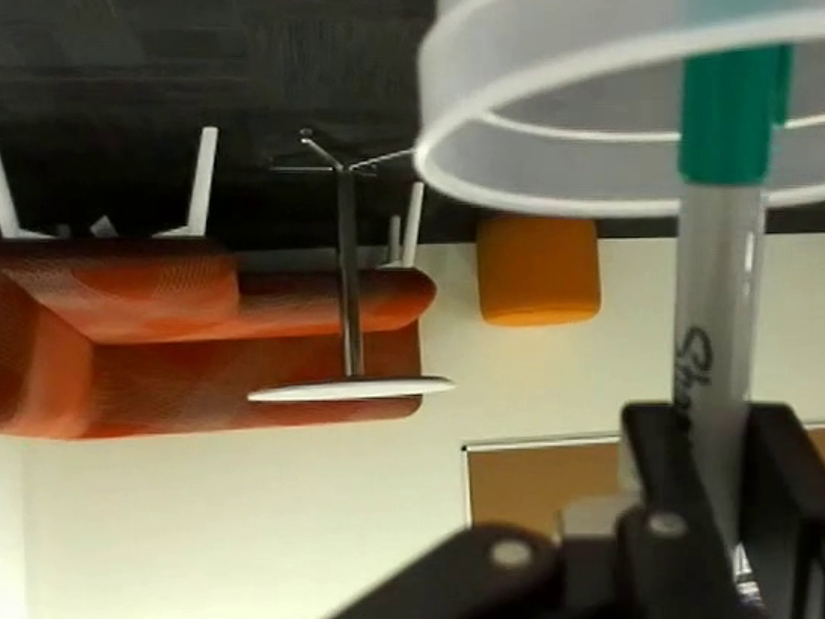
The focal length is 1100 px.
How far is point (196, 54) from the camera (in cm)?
247.6
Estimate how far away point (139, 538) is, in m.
4.191
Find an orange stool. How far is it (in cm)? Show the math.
Pixel: (538, 267)
Opposite edges: (479, 271), (598, 271)
Span in pixels = 598 − 479 = 119 px
True span ≈ 46.0 cm
Distance from the camera = focal length × true span ÷ span in pixels = 1100 × 46.0 ÷ 119 = 425.2 cm
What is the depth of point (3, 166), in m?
3.191
